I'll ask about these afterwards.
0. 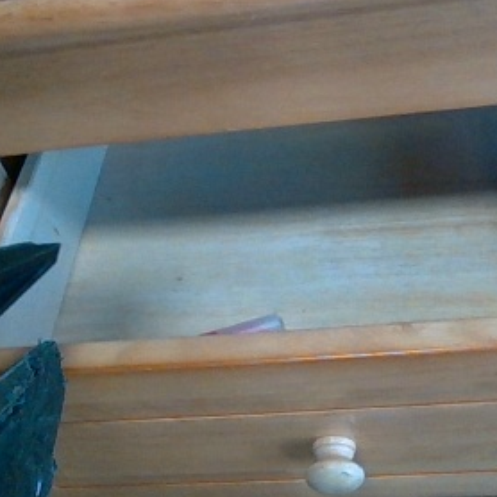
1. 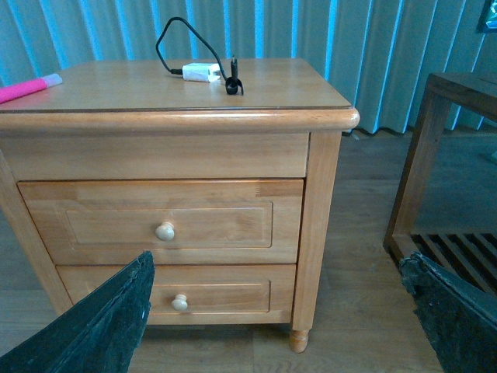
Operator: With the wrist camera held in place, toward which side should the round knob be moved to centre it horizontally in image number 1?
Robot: right
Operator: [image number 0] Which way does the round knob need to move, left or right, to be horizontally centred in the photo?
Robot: left
